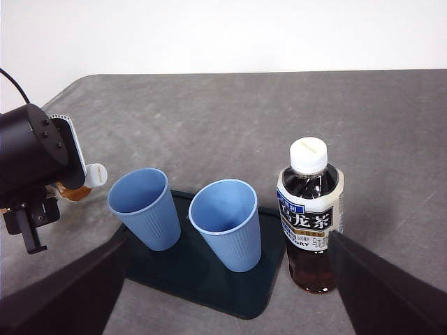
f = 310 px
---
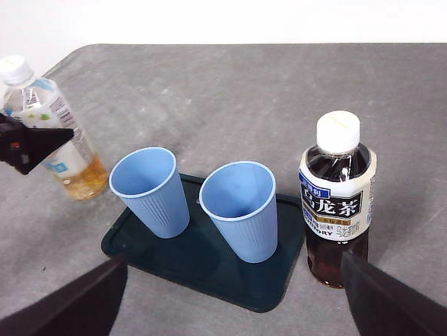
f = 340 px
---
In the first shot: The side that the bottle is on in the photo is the right.
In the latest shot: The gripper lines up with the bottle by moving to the left.
